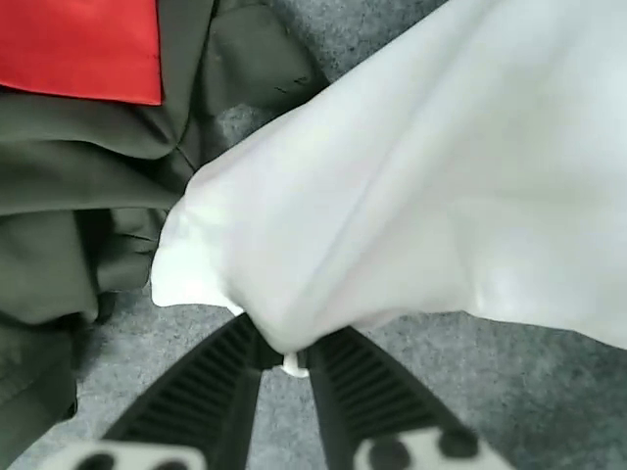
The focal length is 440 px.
In camera coordinates, the point at (x=224, y=109) has a depth of 18.6 cm.
The camera's distance to the point at (x=81, y=201) comes out to 15.6 cm.
The scene depth at the point at (x=21, y=372) is 15.7 cm.
Between the point at (x=110, y=389) and the point at (x=34, y=363), the object deeper in the scene is the point at (x=110, y=389).
The nearer to the camera, of the dark olive shirt at pixel (x=77, y=167) and the point at (x=193, y=358), is the point at (x=193, y=358).
From the viewpoint of this photo, the point at (x=391, y=425) is 8.4 cm away.
